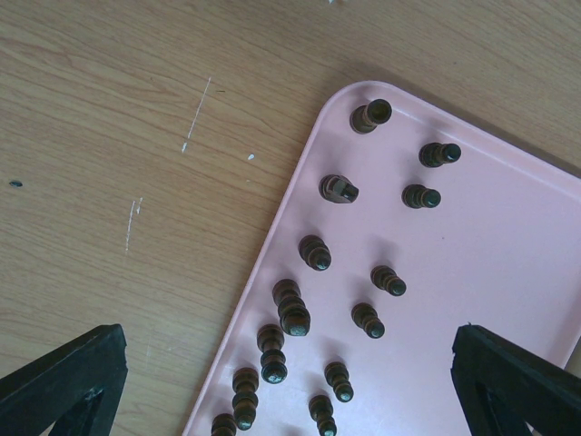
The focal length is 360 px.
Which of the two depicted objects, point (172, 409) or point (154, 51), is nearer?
point (154, 51)

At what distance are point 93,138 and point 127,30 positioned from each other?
65mm

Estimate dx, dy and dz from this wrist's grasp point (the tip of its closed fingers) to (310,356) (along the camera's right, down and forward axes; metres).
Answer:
(0.014, 0.056, 0.138)

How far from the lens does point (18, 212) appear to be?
8.19 inches

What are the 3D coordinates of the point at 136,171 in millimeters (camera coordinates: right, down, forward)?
(-90, -29, 212)

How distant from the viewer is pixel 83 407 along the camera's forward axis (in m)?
0.08

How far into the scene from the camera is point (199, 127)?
212 mm

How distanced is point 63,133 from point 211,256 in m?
0.11

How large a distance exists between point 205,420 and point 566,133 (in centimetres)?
30.5

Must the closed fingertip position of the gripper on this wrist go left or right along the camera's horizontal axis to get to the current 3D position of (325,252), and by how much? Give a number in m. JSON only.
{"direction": "right", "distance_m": 0.020}

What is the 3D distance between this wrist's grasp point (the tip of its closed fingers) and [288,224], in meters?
0.13

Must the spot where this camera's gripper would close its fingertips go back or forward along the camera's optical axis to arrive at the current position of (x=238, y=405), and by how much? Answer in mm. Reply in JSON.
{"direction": "forward", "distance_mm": 105}

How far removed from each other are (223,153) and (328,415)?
0.18 m

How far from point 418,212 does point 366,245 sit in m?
0.04

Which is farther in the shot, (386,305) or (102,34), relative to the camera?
(386,305)

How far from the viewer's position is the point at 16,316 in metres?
0.21

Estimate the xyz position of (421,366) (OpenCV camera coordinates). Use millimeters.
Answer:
(92, 101, 242)

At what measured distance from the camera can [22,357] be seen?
0.717ft

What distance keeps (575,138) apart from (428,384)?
19.4 centimetres

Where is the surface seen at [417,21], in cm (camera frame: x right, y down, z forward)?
(8.0, -12.2, 21.6)

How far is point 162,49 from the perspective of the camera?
0.20 metres

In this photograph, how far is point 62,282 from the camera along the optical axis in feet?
0.71

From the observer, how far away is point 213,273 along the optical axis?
224mm

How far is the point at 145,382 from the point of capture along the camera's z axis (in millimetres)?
228
